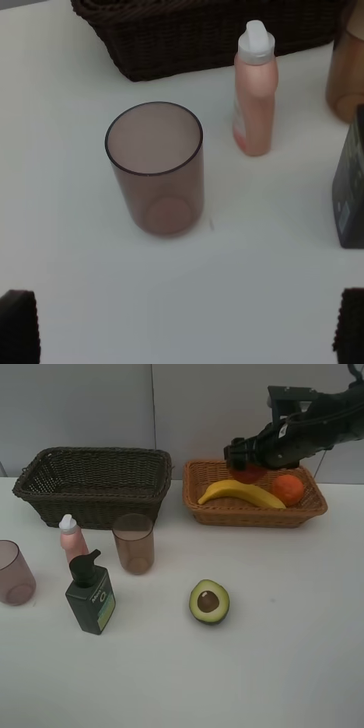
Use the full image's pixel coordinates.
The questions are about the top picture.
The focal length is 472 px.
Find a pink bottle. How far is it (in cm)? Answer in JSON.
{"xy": [254, 94], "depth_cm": 38.5}
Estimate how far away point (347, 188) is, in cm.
36.4
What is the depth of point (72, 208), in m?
0.43
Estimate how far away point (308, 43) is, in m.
0.52
